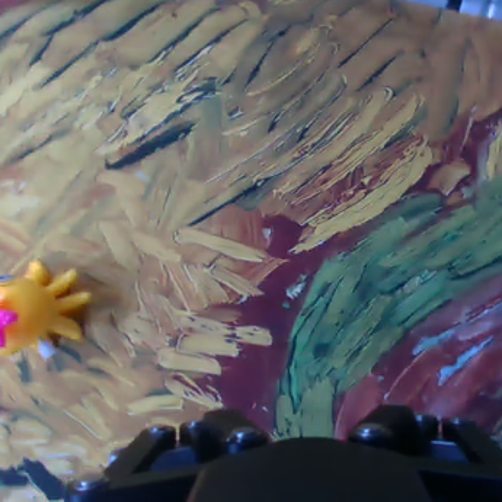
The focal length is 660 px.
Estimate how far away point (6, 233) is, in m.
0.424
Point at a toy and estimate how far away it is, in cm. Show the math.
Pixel: (21, 307)
Opposite edges: (23, 347), (25, 273)
Apparent size = sqrt((25 - 23)**2 + (347 - 273)**2) = 74 px
True size ~ 4.4 cm
Depth = focal length * true size / apparent size = 660 * 4.4 / 74 = 39.2 cm
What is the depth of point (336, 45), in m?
0.409
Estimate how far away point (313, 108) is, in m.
0.410
